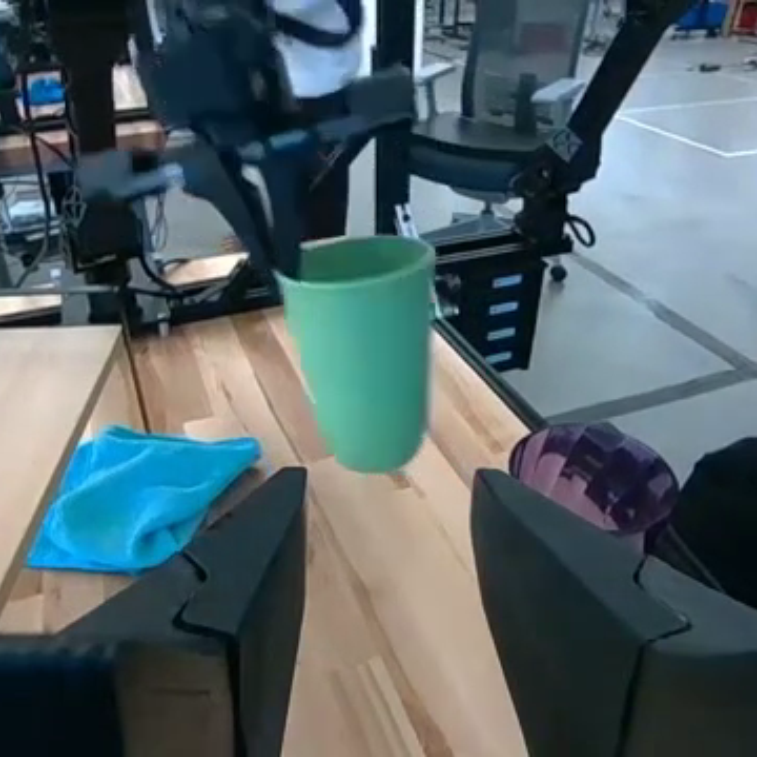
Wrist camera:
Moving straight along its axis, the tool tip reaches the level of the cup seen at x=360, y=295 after 26.6 centimeters.
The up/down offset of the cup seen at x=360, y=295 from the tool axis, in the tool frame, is 2.5 centimeters down.
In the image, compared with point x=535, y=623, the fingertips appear higher.
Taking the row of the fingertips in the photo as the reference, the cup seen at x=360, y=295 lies above it.
